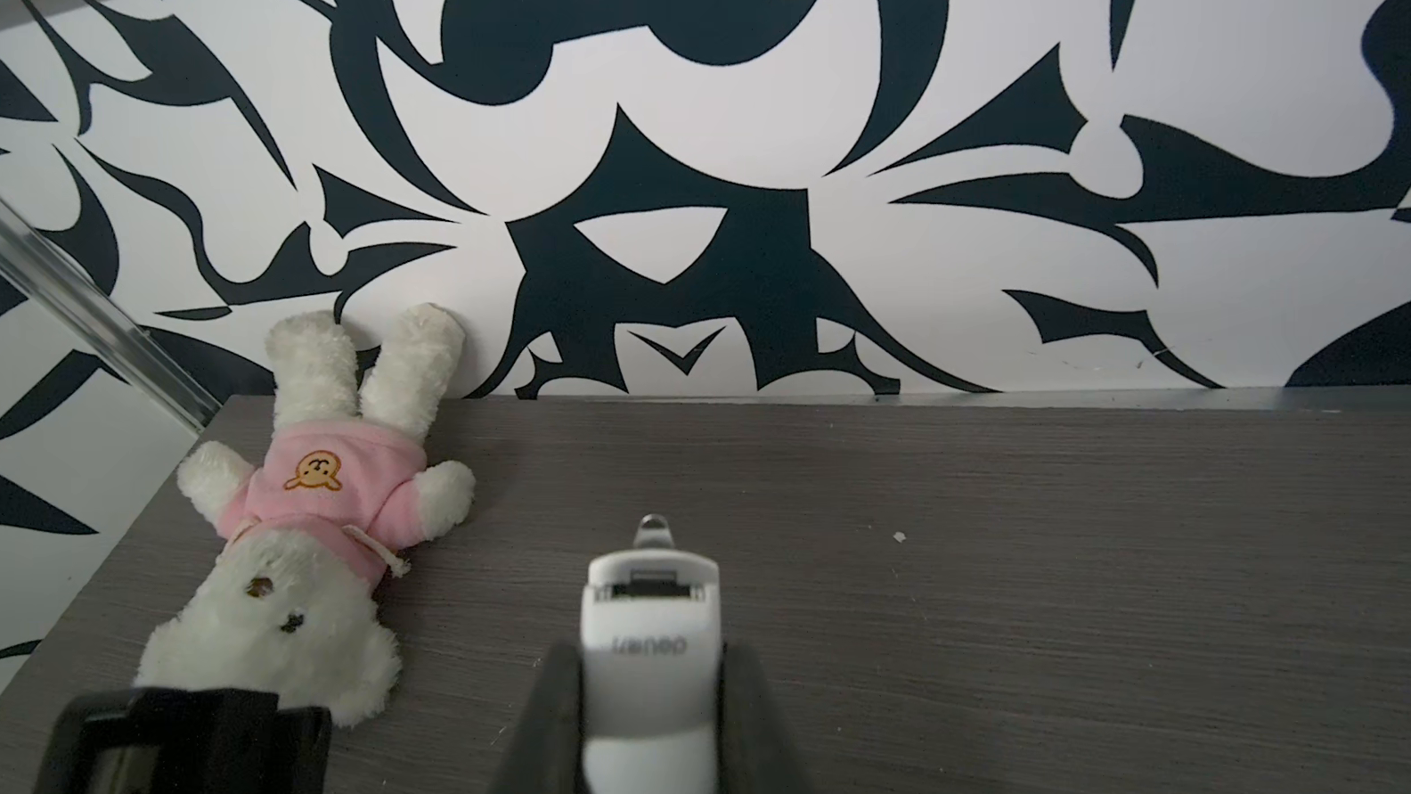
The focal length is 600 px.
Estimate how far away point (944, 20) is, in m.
0.315
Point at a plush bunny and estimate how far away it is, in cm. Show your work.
Pixel: (316, 519)
Opposite edges: (176, 474), (450, 528)
Apparent size = √((450 − 176)² + (528 − 474)²) = 279 px
Real size ≈ 20.5 cm
Distance from the camera = focal length × real size ÷ apparent size = 600 × 20.5 ÷ 279 = 44.1 cm
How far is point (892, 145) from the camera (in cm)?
36.7
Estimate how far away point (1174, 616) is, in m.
0.346
